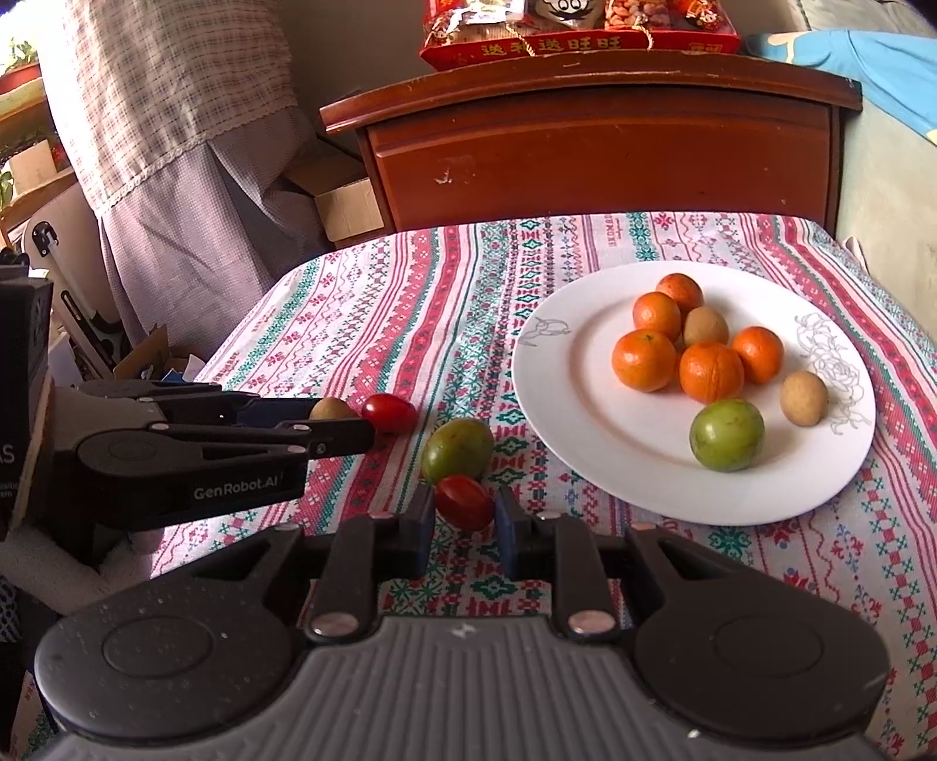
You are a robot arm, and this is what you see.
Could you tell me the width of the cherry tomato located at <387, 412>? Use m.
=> ~0.029 meters
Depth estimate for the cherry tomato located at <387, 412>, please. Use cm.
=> ~22.0 centimeters
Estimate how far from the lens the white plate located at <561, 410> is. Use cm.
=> ~20.0 centimeters
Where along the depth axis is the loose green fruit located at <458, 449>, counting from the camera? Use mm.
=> ~185 millimeters
